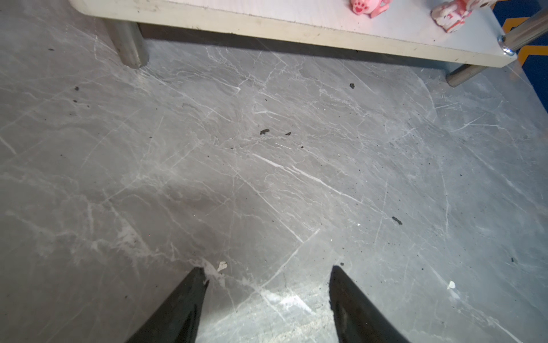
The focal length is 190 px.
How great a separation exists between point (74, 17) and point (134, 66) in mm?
64

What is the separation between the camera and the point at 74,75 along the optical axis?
153mm

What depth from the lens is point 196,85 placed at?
18.2cm

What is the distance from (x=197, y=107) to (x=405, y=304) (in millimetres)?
265

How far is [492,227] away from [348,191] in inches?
8.88

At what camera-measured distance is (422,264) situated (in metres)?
0.205

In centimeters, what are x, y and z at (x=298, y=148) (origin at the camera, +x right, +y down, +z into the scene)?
(3.2, -1.9, 19.8)

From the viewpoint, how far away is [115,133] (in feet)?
0.495

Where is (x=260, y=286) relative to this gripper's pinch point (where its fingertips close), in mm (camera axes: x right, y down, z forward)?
(-4, 37, 58)

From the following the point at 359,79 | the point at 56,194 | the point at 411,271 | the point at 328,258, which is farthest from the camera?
the point at 359,79

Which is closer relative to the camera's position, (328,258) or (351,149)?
(328,258)

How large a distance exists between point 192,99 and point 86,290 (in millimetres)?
151

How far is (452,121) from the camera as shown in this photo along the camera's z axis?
29.5 centimetres

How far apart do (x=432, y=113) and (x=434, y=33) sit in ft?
0.368

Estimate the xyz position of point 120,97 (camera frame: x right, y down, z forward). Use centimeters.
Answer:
(-12.1, -5.5, 15.9)

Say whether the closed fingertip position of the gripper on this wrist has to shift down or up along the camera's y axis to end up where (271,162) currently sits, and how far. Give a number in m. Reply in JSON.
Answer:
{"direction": "up", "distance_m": 0.056}

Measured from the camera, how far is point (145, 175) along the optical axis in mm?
149

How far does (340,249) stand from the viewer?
18.1cm

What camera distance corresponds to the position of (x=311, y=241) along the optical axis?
0.574ft

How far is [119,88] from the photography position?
0.161 m

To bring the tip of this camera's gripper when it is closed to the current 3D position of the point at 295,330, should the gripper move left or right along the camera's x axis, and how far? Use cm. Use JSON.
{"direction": "right", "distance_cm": 2.3}

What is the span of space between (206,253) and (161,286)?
3.5cm

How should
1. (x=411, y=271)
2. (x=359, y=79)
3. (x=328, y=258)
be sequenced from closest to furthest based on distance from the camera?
(x=328, y=258)
(x=411, y=271)
(x=359, y=79)

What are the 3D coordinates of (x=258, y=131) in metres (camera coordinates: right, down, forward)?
(-0.009, -0.034, 0.189)

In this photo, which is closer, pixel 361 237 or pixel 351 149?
pixel 361 237

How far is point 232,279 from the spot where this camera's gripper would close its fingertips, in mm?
67

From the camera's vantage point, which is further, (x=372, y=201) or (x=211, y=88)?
(x=372, y=201)
